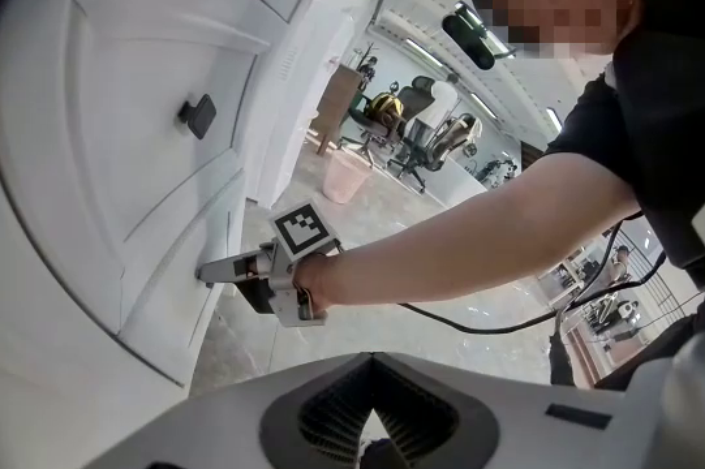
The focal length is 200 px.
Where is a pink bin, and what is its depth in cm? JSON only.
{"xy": [348, 170], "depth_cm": 109.4}
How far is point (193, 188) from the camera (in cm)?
15.6
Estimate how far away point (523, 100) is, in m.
3.238
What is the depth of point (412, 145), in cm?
233.9
